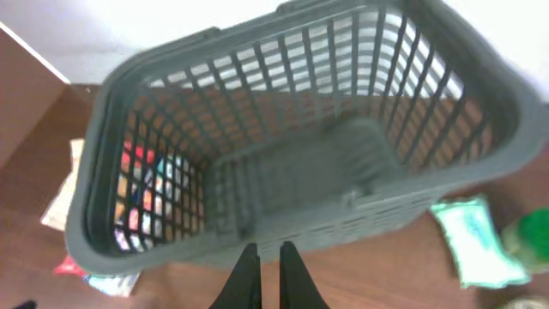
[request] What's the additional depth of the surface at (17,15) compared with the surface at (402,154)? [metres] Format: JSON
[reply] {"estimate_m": 0.217}
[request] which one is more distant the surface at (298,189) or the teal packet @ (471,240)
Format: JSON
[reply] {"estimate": "surface at (298,189)"}
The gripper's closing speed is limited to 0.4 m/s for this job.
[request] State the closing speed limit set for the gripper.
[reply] The gripper's closing speed limit is 0.4 m/s.
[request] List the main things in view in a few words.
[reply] Grey basket, pale green packet, colourful items, green object, black gripper tips, brown surface
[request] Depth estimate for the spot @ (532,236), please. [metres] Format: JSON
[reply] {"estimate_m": 0.344}
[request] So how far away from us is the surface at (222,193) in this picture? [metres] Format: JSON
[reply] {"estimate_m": 0.536}
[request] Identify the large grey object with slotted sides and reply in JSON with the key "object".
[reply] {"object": "basket"}
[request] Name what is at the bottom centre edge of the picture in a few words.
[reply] Black gripper fingertips
